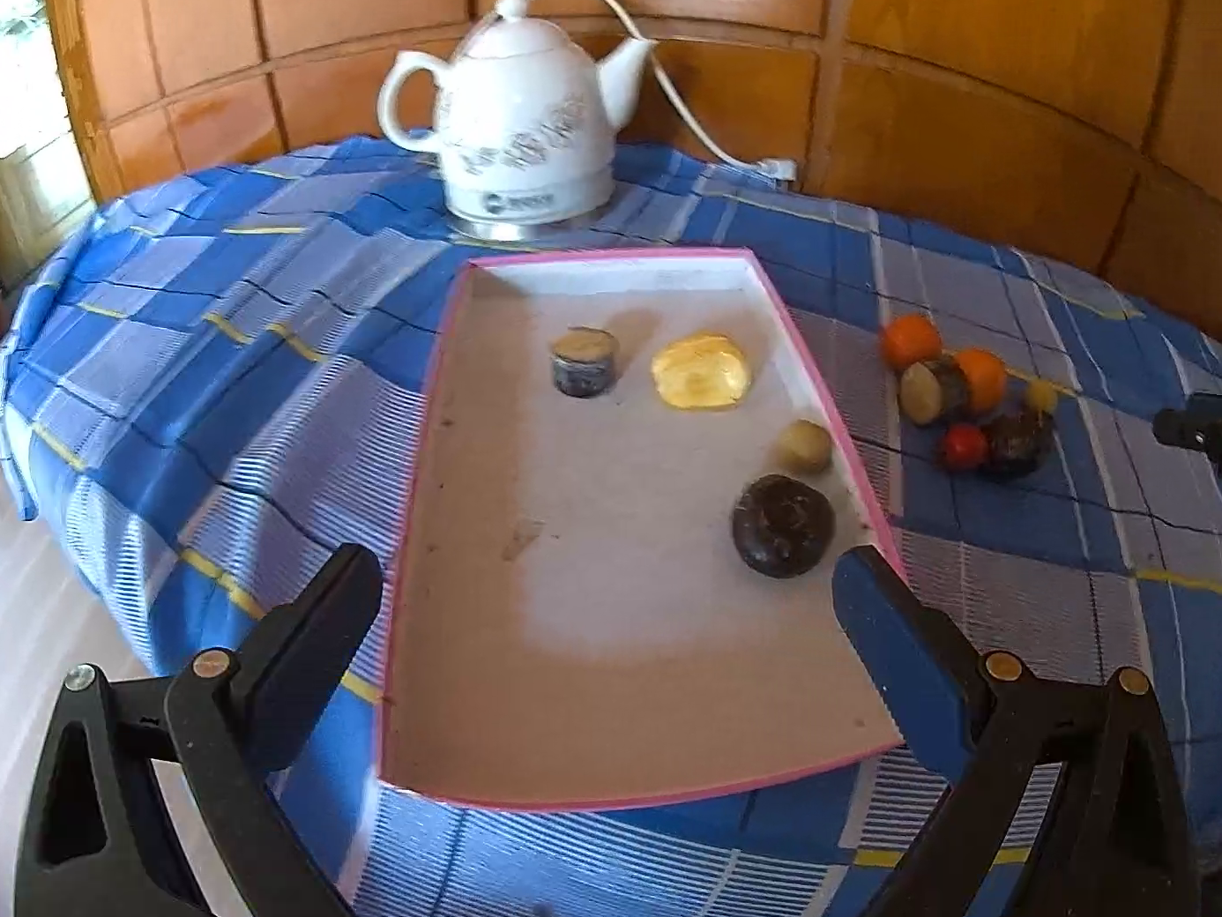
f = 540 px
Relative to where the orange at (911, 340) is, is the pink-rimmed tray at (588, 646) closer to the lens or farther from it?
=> closer
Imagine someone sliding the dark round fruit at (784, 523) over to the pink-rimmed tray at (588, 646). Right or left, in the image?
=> left
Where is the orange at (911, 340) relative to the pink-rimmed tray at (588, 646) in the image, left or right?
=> right
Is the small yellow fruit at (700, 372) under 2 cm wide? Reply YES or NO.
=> NO
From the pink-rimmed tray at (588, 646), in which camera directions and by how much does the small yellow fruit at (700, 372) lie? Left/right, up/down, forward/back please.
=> 5.5 cm right, 10.7 cm up, 8.2 cm forward
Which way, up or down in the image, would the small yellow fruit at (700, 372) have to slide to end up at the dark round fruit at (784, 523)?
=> down
